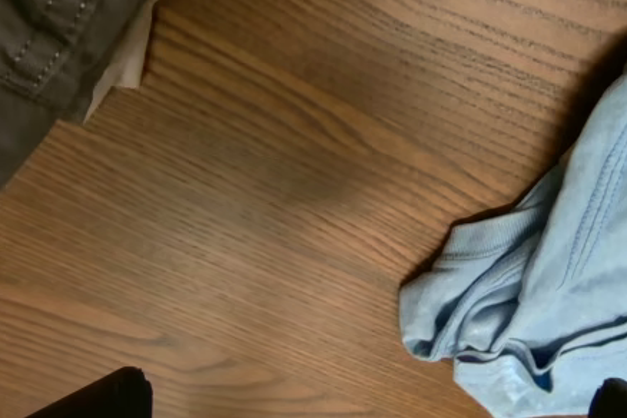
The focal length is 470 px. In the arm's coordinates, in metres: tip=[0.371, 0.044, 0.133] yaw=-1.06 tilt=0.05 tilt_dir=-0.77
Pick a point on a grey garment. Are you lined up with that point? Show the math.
Grey garment: at (17, 29)
Going straight down, the gripper lands at: (359, 176)
Error right in the picture ~ -0.089 m
Error up in the picture ~ 0.066 m
Picture right, in the arm's axes = (cos(yaw), sin(yaw)) = (cos(-1.06), sin(-1.06)) = (0.489, -0.872)
Picture up, in the arm's axes = (-sin(yaw), cos(yaw)) = (0.872, 0.489)
Move = error right * picture right + error up * picture up = -0.089 * (0.489, -0.872) + 0.066 * (0.872, 0.489) = (0.014, 0.110) m
Goal = tip + move = (0.371, 0.044) + (0.014, 0.110) = (0.385, 0.154) m
Distance to move = sqrt(0.014**2 + 0.110**2) = 0.111 m
Lined up (within 0.02 m)? 0.111 >= 0.02, so no
